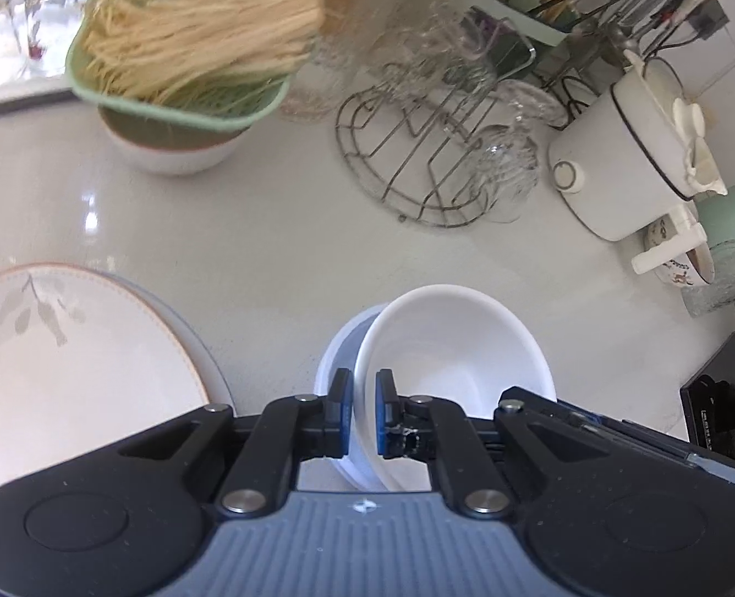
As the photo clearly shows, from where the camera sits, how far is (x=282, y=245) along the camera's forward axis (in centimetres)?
29.0

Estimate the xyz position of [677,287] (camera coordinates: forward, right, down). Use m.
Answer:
(0.550, 0.521, -0.012)

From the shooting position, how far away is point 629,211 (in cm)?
41.3

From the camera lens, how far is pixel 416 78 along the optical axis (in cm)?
31.4

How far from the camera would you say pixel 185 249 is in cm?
25.9

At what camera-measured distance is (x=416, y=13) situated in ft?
0.94

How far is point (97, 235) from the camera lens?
0.769ft

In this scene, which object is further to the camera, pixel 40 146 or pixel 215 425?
pixel 40 146

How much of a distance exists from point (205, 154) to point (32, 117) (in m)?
0.19

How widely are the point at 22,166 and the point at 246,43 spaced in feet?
0.68

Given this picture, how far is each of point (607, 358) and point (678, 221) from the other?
0.622ft

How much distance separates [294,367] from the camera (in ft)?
0.86

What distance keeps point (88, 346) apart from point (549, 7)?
509mm

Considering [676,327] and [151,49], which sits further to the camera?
[676,327]

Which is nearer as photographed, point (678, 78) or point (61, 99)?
point (61, 99)

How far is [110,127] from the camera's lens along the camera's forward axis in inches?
7.64

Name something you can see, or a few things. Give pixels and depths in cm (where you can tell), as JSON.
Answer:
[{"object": "bluish bowl", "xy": [334, 355]}, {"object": "big plate", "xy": [54, 377], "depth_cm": 18.5}]

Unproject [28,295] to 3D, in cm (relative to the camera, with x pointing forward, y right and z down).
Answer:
(16.8, -18.5, 0.1)
